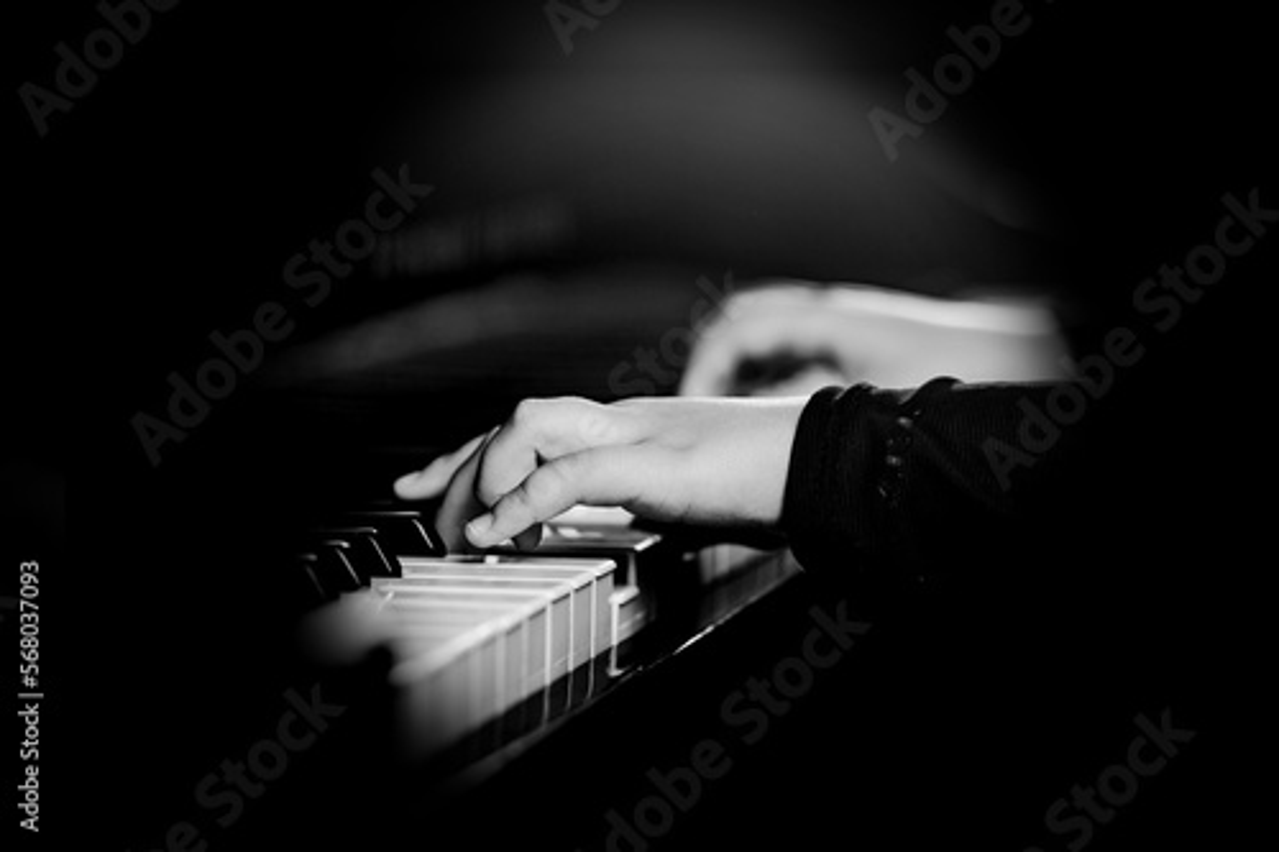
Less than 150 cm from the camera: is that where point (712,11) is?
A) No
B) Yes
Answer: B
I need to know if the sweater cuff at (850,477) is closer than 40 cm to the camera.
A) Yes
B) No
Answer: B
what is distance of point (152,402) to the camera
A) 84.6 cm
B) 50.8 cm
Answer: A
